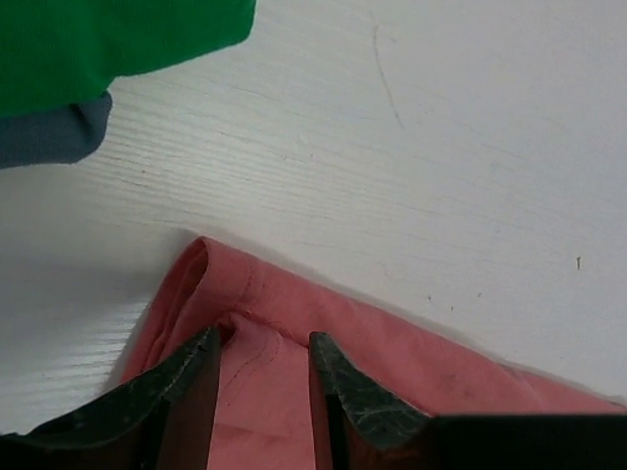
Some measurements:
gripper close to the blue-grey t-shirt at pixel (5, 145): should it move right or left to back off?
Right

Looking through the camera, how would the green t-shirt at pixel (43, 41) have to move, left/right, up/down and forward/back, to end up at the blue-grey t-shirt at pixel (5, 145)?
Left 1.8 cm, down 1.4 cm and forward 1.9 cm

